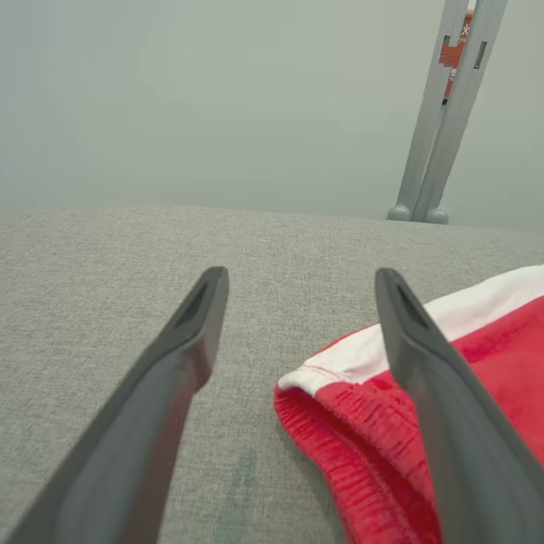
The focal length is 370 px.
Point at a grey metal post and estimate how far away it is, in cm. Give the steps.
Location: (449, 112)
Edge pixels: (421, 102), (469, 115)
Size in the image = √((469 - 421)² + (115 - 102)²) = 50 px
Physical size ≈ 7.8 cm
Distance from the camera = focal length · physical size / size in the image = 370 · 7.8 / 50 = 57.7 cm
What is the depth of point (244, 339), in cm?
20.5
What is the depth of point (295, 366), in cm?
19.3
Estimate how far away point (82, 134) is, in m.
0.592
